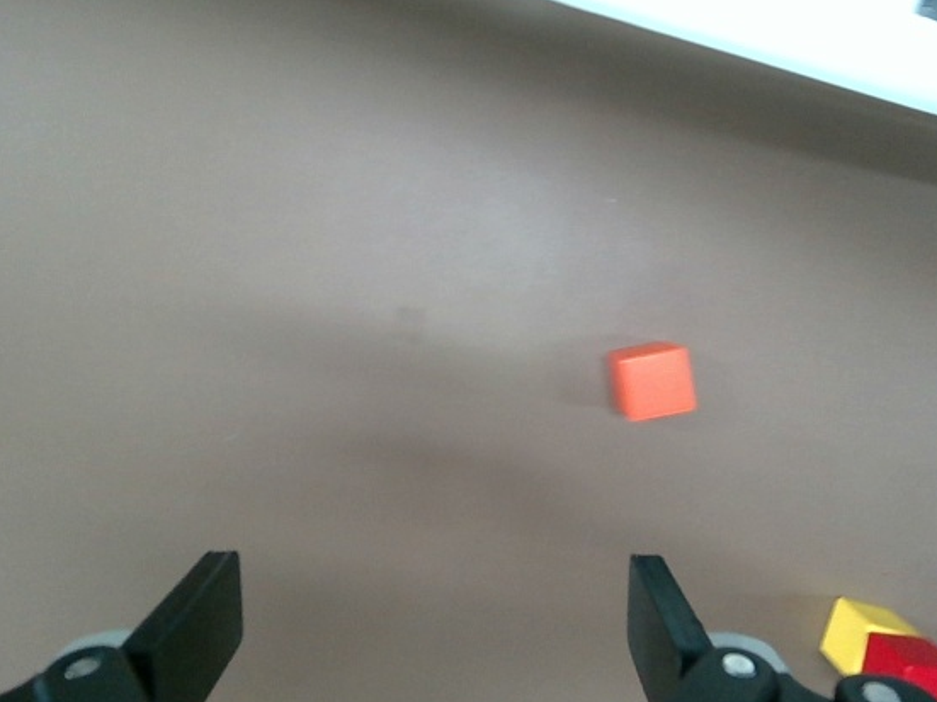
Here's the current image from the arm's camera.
- How far past the fingertips, in the pointing direction, is the red block near (652, 373)? Reply in plain English.
- About 33.6 cm along the axis.
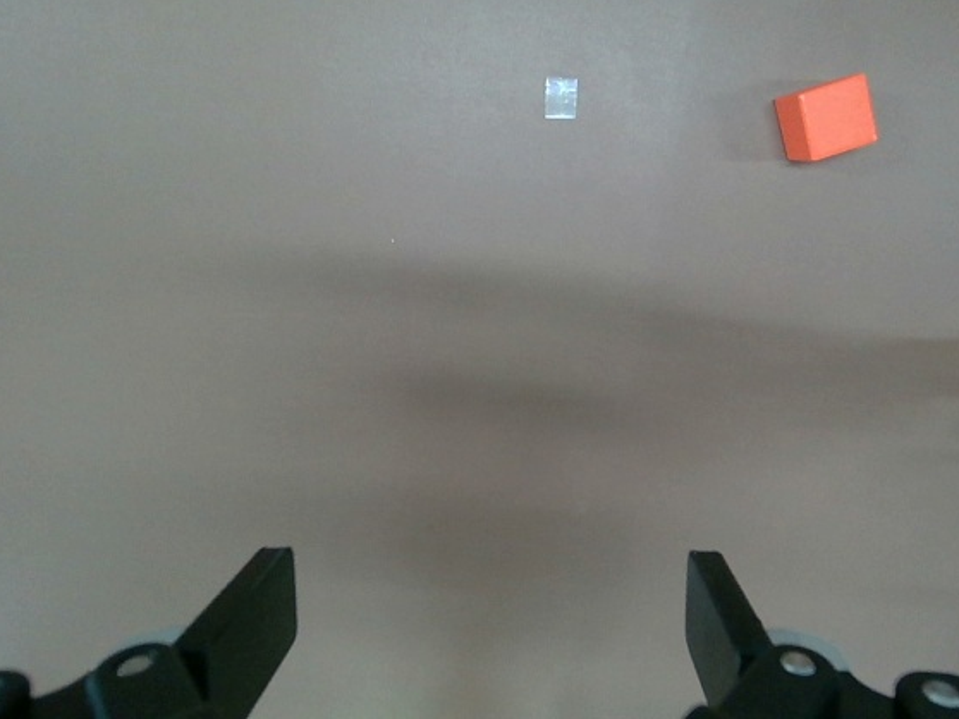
- How far past the fingertips, in the pointing direction, is the red block near (825, 121)? Reply in plain English.
- About 32.7 cm along the axis.
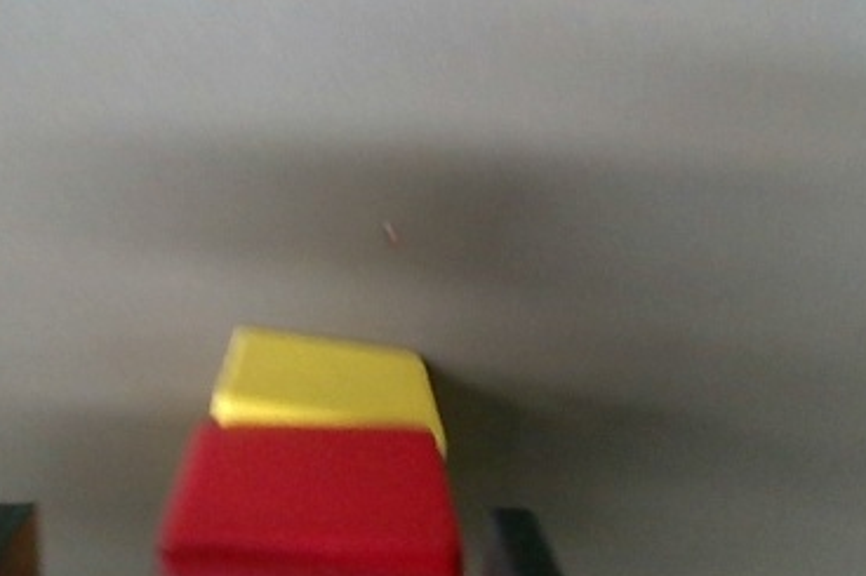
- How far past the fingertips, in the pointing direction, is the yellow block near (278, 379)? Reply in plain English.
- About 6.0 cm along the axis.
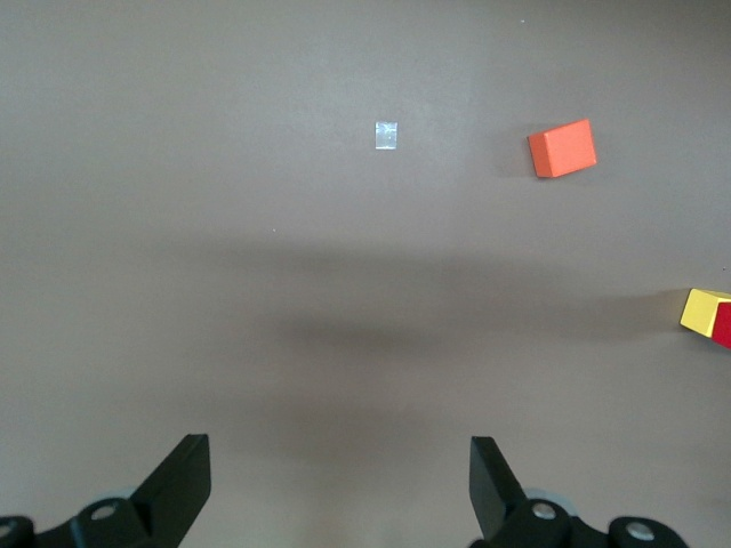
- How far past the fingertips, in the pointing direction, is the red block near (562, 148)? Reply in plain English.
- About 32.6 cm along the axis.
